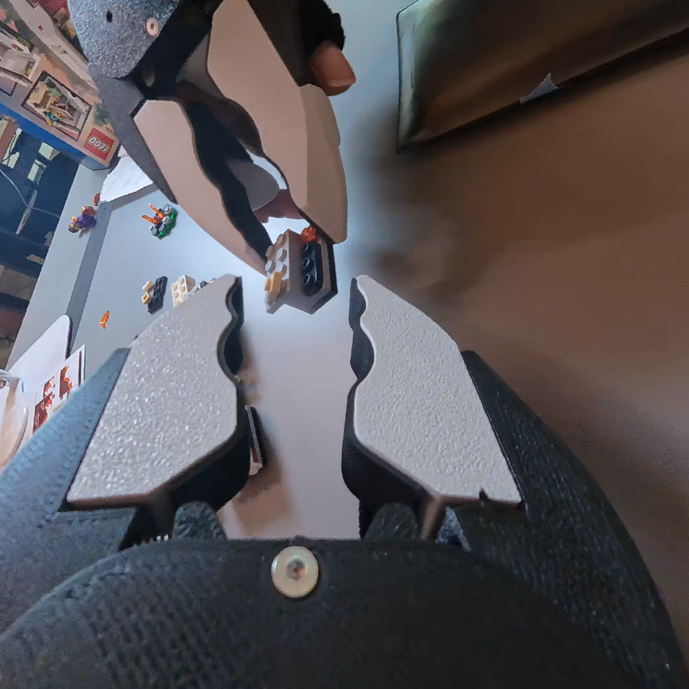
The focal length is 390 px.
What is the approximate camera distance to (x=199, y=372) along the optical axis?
0.084 metres

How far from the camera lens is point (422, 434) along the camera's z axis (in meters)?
0.077

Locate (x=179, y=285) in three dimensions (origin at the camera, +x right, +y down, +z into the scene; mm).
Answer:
(-123, -44, 268)

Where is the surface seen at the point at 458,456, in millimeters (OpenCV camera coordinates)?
(19, 19, 74)

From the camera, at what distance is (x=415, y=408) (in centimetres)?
8.2

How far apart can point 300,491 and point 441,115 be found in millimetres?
196

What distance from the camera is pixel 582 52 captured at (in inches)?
6.32

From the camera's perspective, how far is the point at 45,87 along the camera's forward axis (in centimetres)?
40.0

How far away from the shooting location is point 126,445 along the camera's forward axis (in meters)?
0.068

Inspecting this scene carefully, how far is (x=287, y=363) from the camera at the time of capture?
8.40 inches

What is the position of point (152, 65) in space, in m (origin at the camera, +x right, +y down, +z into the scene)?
(-0.077, -0.111, 0.136)

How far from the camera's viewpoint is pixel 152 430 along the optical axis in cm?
7.1

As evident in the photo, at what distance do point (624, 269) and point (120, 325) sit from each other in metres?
0.353

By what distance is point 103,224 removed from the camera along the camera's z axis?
16.93 inches

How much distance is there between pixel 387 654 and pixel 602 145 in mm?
185
